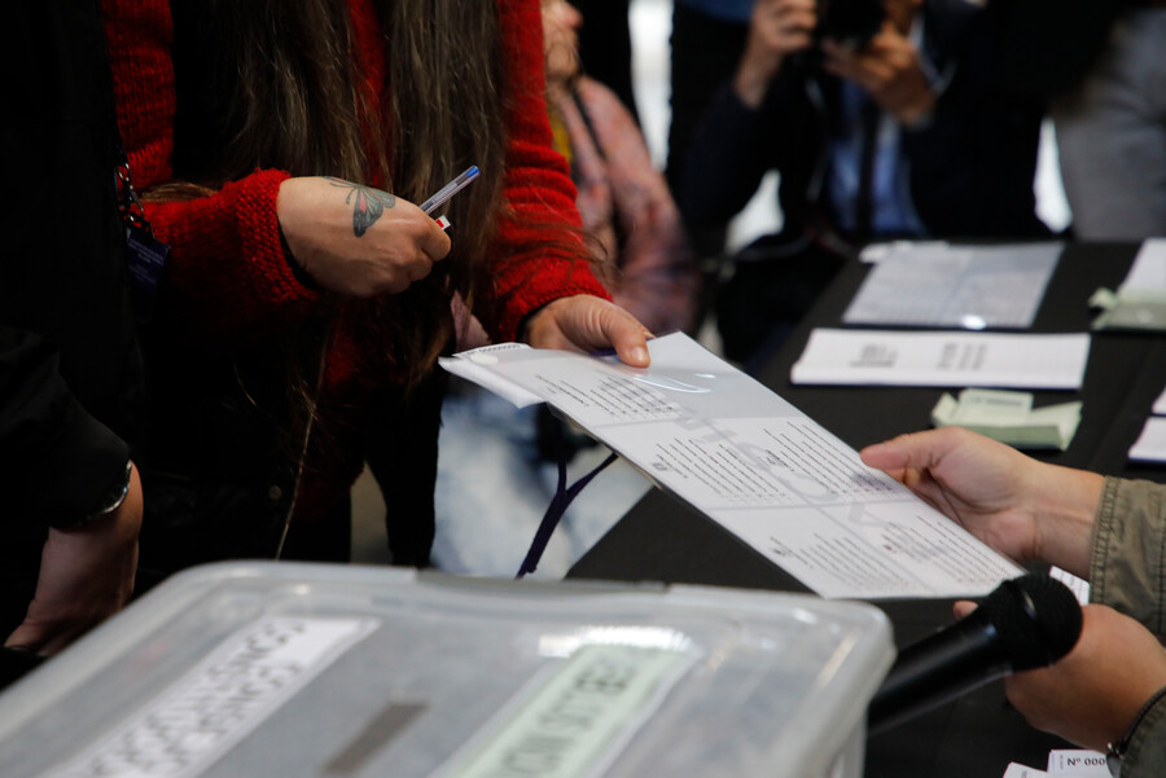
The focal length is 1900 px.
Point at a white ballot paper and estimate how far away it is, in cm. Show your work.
Location: (757, 470)
Opposite edges: (461, 354), (994, 587)
Apparent span = sqrt((994 - 461)^2 + (587 - 354)^2) = 582 px
Real span: about 40.3 cm
Distance from the camera = focal length * real span / apparent span = 1900 * 40.3 / 582 = 131.6 cm
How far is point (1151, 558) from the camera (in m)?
1.378
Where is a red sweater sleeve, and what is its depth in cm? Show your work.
Location: (229, 264)
Opposite edges: (214, 194), (249, 342)
Apparent span = sqrt((249 - 214)^2 + (342 - 194)^2) = 152 px
Real span: about 11.5 cm
Distance from the camera = focal length * real span / apparent span = 1900 * 11.5 / 152 = 143.8 cm
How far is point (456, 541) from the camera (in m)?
2.358
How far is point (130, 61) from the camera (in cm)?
140.9
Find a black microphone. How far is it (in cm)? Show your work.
Location: (981, 647)
Opposite edges: (867, 715), (1074, 598)
Apparent span = sqrt((1074 - 867)^2 + (715 - 598)^2) = 238 px
Real span: about 13.2 cm
Distance from the camera = focal length * real span / apparent span = 1900 * 13.2 / 238 = 105.4 cm
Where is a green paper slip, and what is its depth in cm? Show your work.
Location: (1009, 418)
Opposite edges: (932, 409), (1075, 427)
Apparent span = sqrt((1075 - 932)^2 + (427 - 409)^2) = 144 px
Real span: about 13.6 cm
Distance from the camera = focal length * real span / apparent span = 1900 * 13.6 / 144 = 179.4 cm
